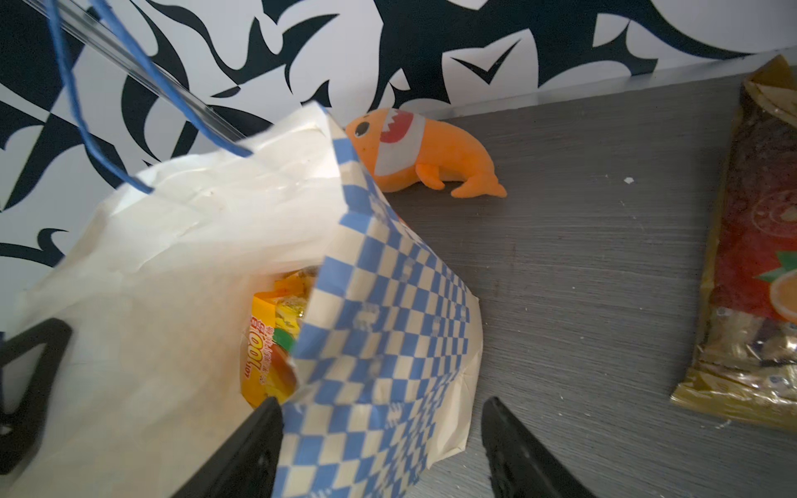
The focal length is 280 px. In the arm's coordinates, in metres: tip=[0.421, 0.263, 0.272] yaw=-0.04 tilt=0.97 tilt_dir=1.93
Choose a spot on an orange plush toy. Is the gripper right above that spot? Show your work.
Orange plush toy: at (411, 149)
Going straight down, the gripper lands at: (501, 388)
Offset right in the picture ≈ -0.053 m
Offset up in the picture ≈ 0.245 m
Picture right, in the arm's axes = (cos(yaw), sin(yaw)) = (cos(-0.04), sin(-0.04)) = (0.999, -0.040)
Picture up, in the arm's axes = (-sin(yaw), cos(yaw)) = (0.040, 0.999)
Move = offset right × picture right + offset up × picture up = -0.053 × (0.999, -0.040) + 0.245 × (0.040, 0.999) = (-0.043, 0.247) m
Goal = tip + move = (0.421, 0.263) + (-0.043, 0.247) = (0.378, 0.510) m
Length of the move = √((-0.043)² + 0.247²) = 0.251 m
Lined up (within 0.02 m)? 0.251 ≥ 0.02, so no
